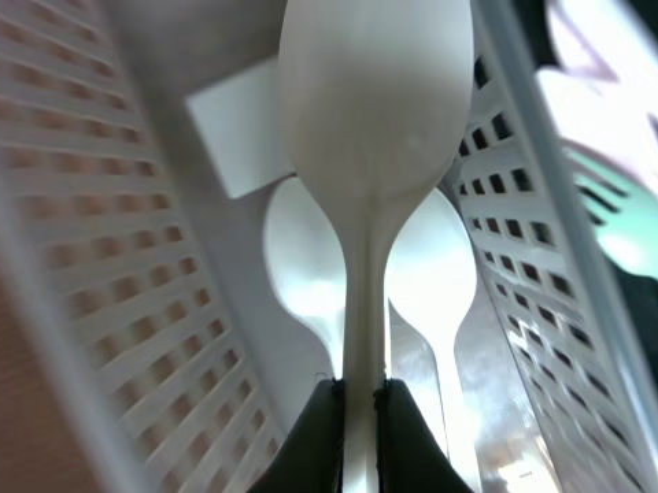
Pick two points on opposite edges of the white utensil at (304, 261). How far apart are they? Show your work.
Physical size ~ 7.1 cm
Opposite edges: (286, 180), (323, 346)
Size in the image = sqrt((323 - 286)**2 + (346 - 180)**2) = 170 px
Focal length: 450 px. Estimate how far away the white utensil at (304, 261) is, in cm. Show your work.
Distance from the camera = focal length * physical size / size in the image = 450 * 7.1 / 170 = 18.8 cm
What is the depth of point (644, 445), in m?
0.099
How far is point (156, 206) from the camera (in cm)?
17.0
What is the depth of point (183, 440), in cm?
13.2
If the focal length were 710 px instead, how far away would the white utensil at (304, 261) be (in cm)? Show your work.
Distance from the camera = focal length * physical size / size in the image = 710 * 7.1 / 170 = 29.7 cm
